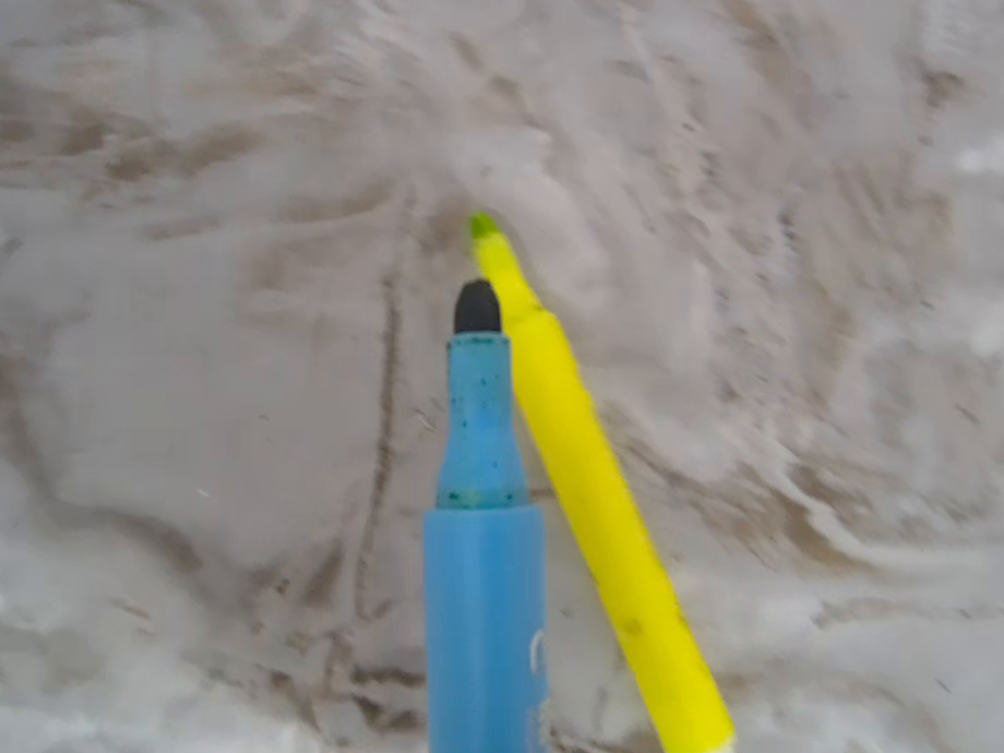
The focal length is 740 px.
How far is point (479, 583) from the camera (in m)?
0.085
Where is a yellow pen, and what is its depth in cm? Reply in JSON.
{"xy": [671, 673], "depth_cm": 15.4}
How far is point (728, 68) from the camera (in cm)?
18.7
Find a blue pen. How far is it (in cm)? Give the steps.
Pixel: (482, 537)
Opposite edges: (428, 696), (546, 692)
Span in pixels = sqrt((546 - 428)**2 + (696 - 692)**2) = 118 px
Real span ~ 1.4 cm
Distance = focal length * real span / span in pixels = 740 * 1.4 / 118 = 8.8 cm
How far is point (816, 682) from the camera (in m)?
0.173
